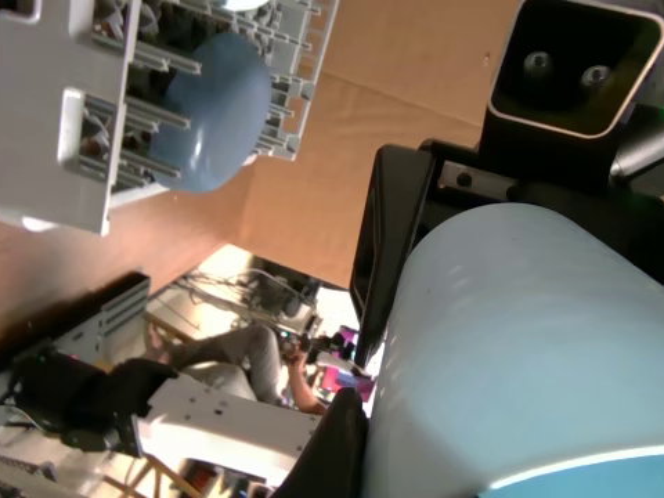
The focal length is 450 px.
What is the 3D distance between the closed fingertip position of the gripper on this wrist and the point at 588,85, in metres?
0.124

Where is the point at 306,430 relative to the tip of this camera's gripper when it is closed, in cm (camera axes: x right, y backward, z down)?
(-3.0, -31.8, 13.2)

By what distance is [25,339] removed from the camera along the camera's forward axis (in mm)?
493

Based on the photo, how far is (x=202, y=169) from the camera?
20.36 inches

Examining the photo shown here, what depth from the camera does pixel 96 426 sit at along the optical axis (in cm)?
42.4

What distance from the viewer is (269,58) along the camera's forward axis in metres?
0.725

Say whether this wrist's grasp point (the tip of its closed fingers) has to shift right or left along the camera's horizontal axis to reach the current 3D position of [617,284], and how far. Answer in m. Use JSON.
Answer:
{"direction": "right", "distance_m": 0.038}

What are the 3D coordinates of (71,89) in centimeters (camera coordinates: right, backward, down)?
(-19.0, -34.5, -11.7)

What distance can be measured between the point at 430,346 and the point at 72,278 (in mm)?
553

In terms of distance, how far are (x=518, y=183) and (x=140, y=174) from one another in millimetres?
374

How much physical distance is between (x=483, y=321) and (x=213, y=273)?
10.852 ft

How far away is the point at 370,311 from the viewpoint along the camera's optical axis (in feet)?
0.380

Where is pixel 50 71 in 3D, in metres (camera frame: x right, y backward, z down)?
(-0.203, -0.342, -0.129)

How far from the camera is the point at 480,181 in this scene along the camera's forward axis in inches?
6.74

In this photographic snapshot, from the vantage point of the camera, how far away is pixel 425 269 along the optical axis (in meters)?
0.095

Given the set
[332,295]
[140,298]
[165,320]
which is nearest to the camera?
[140,298]

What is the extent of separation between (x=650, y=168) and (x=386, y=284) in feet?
0.567

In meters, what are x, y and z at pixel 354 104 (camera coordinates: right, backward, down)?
(0.044, -0.823, -0.265)

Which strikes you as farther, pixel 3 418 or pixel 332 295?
pixel 332 295

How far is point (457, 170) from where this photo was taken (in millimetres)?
173

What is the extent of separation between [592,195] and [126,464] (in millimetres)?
3238

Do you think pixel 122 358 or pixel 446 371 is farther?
pixel 122 358

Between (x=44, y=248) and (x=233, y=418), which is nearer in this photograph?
(x=233, y=418)

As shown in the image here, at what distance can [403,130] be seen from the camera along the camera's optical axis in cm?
81.4

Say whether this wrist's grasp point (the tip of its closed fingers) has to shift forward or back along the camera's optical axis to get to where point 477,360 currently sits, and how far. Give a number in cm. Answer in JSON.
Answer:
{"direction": "back", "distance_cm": 3.5}

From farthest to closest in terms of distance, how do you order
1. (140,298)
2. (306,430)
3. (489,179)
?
1. (140,298)
2. (306,430)
3. (489,179)

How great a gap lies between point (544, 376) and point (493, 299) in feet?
0.063
